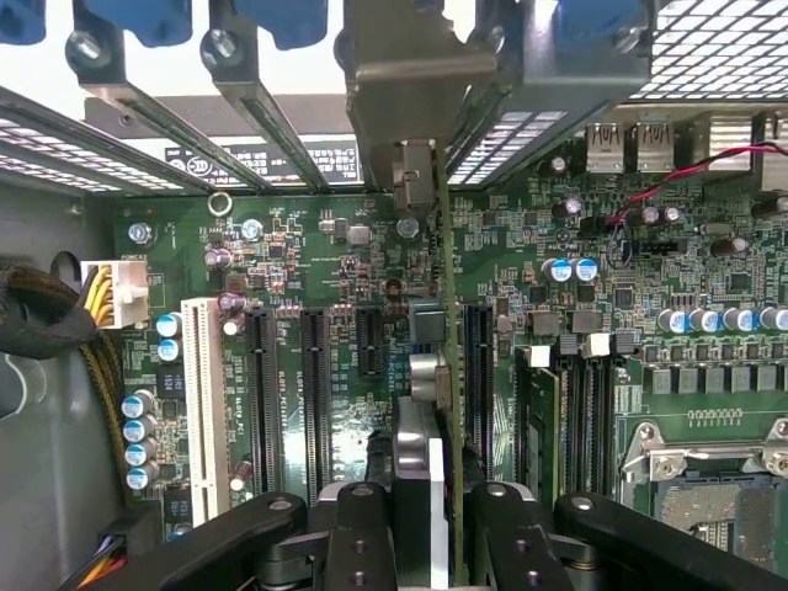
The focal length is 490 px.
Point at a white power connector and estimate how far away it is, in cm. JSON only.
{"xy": [127, 273], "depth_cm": 16.6}
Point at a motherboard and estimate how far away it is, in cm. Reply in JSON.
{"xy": [624, 376], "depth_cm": 18.9}
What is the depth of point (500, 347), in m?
0.186
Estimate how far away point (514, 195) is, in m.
0.183
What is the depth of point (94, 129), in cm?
10.0
